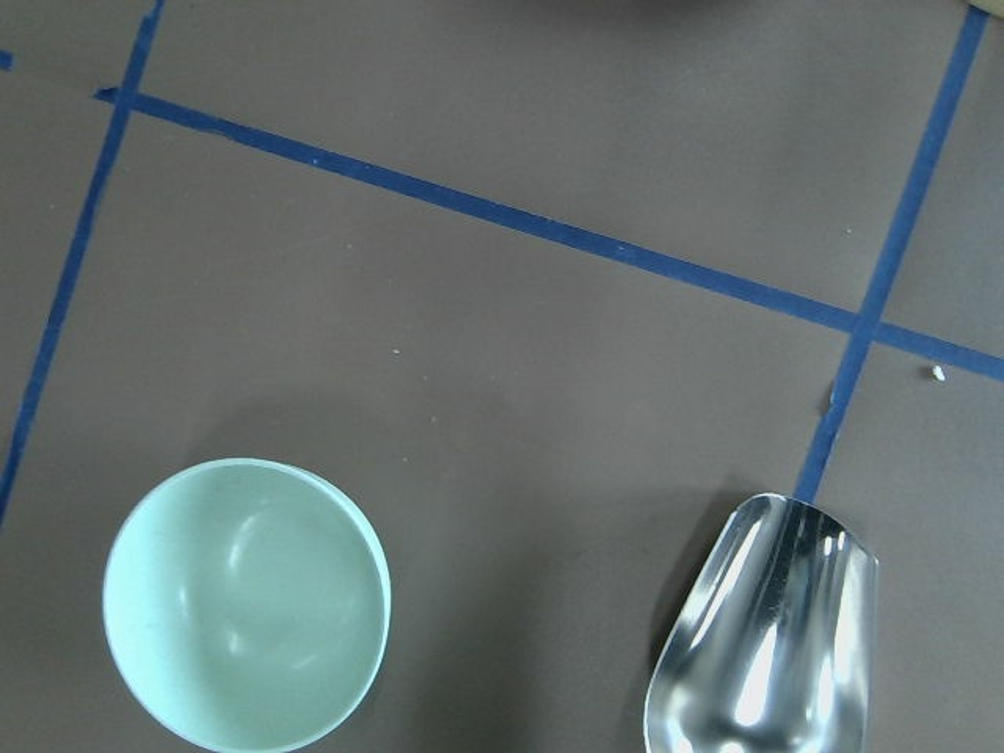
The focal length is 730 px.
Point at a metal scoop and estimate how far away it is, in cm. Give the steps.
Pixel: (769, 636)
Opposite edges: (675, 620), (875, 636)
Size in pixels = √((875 - 675)² + (636 - 620)²) = 201 px
Real size ≈ 9.5 cm
Depth = focal length × real size / size in pixels = 730 × 9.5 / 201 = 34.5 cm
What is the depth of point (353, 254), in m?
0.376
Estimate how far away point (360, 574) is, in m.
0.372
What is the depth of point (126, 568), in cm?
34.4
